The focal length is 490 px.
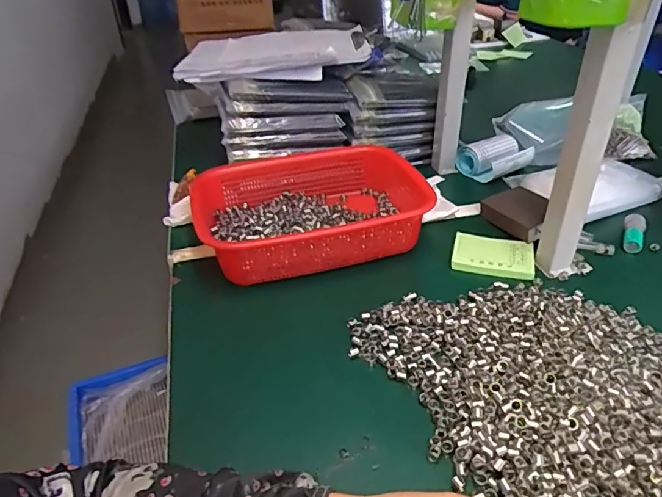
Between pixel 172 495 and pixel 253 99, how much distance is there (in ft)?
1.891

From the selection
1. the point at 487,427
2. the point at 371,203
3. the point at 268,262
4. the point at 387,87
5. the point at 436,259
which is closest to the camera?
the point at 487,427

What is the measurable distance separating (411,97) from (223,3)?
0.892 metres

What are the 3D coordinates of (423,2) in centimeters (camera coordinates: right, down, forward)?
(12.1, -32.1, 63.3)

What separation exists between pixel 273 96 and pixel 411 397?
0.511 metres

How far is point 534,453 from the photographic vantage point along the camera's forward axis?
377mm

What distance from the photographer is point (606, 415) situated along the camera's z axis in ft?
1.272

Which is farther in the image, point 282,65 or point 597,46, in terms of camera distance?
point 282,65

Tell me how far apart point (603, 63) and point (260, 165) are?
17.14 inches

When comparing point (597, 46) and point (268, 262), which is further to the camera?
point (268, 262)

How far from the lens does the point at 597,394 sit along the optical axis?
40.2 centimetres

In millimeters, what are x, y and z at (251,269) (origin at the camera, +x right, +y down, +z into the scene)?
(-90, 24, 559)

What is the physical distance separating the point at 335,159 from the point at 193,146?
1.880 ft

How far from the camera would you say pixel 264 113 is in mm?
753

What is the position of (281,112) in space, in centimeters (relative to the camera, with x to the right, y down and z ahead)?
(-7.7, -21.2, 76.5)

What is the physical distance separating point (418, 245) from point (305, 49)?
0.391 m

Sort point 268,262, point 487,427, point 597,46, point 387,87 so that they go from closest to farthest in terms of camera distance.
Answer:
point 487,427 → point 597,46 → point 268,262 → point 387,87

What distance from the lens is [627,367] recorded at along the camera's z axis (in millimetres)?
433

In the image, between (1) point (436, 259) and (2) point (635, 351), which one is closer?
(2) point (635, 351)

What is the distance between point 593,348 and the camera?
0.451 metres

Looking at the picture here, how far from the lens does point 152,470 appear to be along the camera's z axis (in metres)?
0.328

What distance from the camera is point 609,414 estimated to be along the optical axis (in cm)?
38.8

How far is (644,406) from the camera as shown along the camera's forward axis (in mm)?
395
